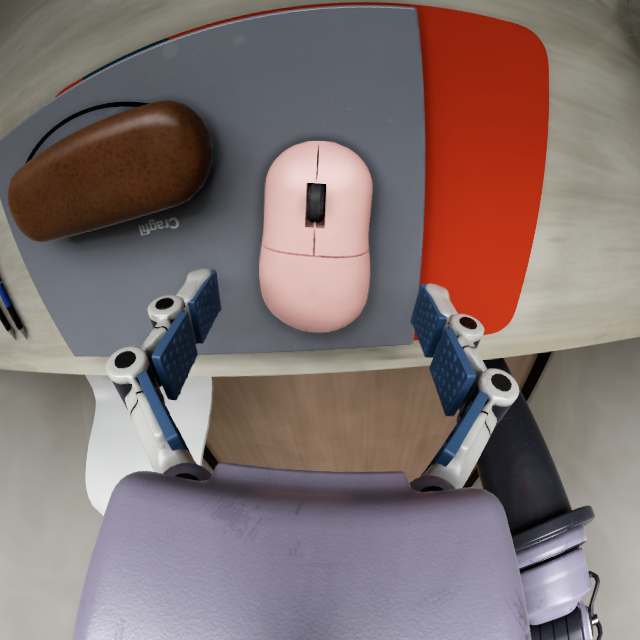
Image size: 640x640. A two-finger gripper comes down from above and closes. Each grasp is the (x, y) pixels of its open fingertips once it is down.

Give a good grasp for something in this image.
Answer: [[245, 239], [386, 240]]

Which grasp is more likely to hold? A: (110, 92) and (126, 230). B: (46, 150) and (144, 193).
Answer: A

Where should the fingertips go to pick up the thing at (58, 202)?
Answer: [[90, 97], [118, 232]]

